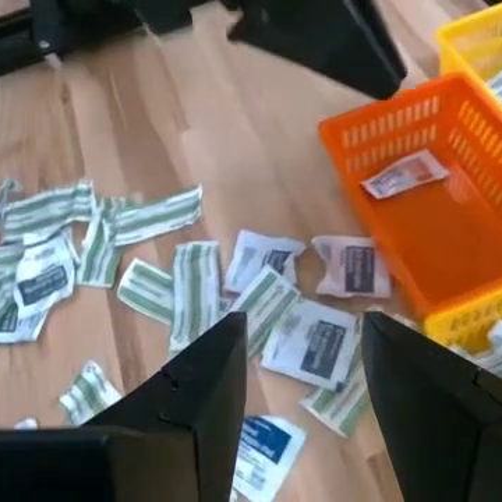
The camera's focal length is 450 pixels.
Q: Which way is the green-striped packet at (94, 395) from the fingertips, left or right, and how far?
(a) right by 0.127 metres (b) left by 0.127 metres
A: b
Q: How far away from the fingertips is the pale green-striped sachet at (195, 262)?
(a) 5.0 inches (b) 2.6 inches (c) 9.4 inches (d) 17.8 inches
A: c
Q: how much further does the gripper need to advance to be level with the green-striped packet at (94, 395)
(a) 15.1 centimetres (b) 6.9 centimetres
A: a
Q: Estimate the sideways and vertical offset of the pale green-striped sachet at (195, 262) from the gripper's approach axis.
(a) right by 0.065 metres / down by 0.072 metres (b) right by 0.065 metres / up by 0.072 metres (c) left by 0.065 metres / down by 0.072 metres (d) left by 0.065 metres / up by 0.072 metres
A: c
